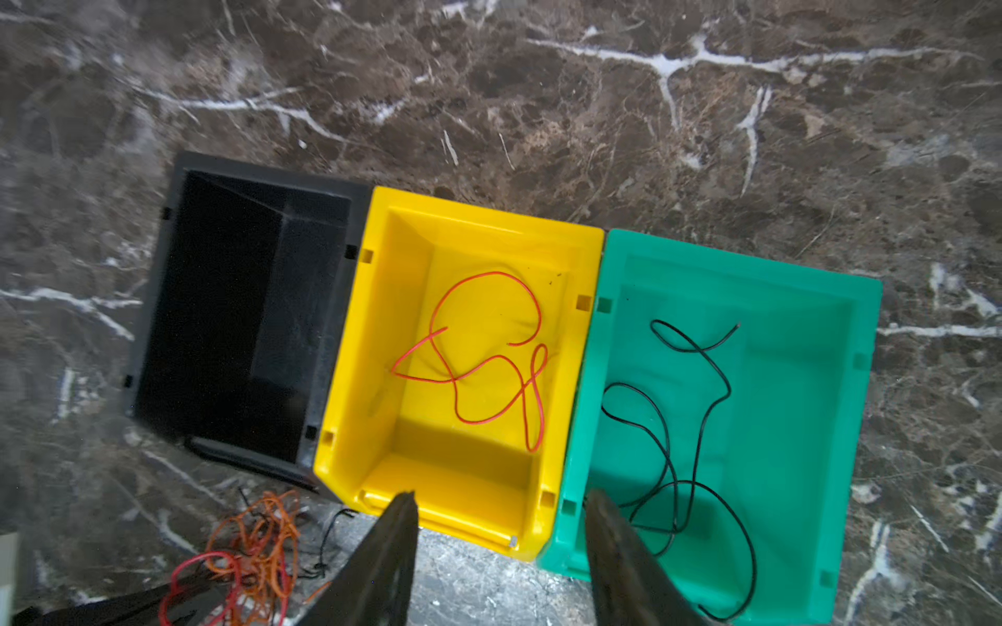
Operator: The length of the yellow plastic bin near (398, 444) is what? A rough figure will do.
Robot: approx. 7 inches
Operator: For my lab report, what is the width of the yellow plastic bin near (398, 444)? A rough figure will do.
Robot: approx. 5 inches
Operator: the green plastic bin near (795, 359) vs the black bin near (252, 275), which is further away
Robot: the black bin
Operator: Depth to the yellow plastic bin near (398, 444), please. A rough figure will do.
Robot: approx. 10 inches
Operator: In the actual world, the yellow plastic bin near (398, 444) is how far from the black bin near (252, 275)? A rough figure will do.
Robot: approx. 6 inches
